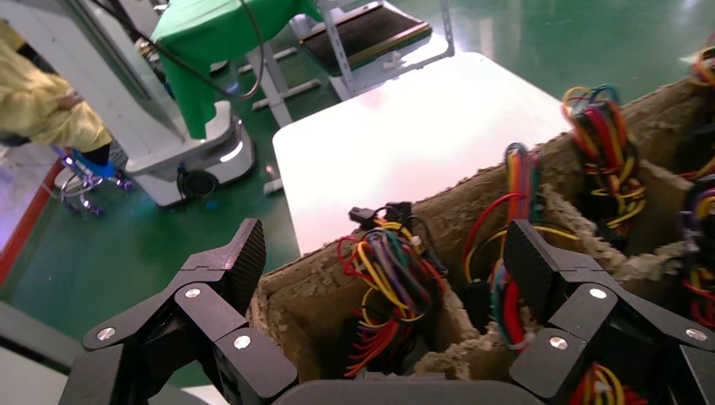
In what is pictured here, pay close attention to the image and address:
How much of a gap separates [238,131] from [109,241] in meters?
1.000

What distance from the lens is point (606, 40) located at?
208.6 centimetres

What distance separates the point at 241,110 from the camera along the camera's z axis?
2.769 m

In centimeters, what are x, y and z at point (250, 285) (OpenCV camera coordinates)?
(-3.9, 2.8, 13.0)

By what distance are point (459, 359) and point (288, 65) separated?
3330 millimetres

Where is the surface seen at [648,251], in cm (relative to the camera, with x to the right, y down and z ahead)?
(22.2, 3.5, 28.1)

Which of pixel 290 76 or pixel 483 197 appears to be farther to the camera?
pixel 290 76

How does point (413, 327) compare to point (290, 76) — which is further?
point (290, 76)

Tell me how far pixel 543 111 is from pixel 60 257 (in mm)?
2658

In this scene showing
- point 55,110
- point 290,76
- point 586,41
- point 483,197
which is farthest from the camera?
point 290,76

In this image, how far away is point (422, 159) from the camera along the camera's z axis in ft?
2.433

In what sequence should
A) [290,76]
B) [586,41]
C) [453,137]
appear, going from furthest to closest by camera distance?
[290,76], [586,41], [453,137]

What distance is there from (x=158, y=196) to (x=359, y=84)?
1.257m

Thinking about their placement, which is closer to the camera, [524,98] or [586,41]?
[524,98]

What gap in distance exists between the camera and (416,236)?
245mm

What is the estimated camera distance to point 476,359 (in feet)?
0.686

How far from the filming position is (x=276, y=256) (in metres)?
1.610

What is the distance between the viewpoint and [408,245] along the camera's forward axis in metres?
0.223

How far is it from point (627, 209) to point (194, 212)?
209.8 cm

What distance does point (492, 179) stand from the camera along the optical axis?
0.266 meters

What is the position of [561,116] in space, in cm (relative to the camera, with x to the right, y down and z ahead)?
(38.8, -17.5, 70.6)

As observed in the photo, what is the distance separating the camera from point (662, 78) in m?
1.746

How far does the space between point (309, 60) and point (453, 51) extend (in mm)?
1808
